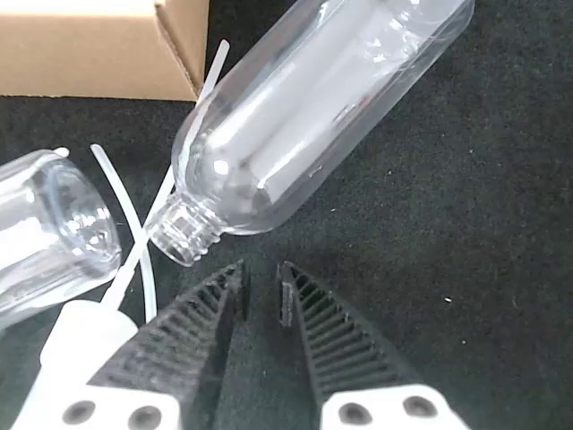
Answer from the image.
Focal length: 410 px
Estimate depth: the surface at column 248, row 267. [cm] Around 13.8 centimetres.
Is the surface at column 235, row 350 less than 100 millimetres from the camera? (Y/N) N
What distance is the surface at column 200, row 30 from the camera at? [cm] Its depth is about 13.5 centimetres.
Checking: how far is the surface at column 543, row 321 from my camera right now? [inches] Approximately 5.3 inches.
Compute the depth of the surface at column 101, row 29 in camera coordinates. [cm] Its depth is about 10.0 centimetres.
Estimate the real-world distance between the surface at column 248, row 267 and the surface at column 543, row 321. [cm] Best guess: 9.9 centimetres.
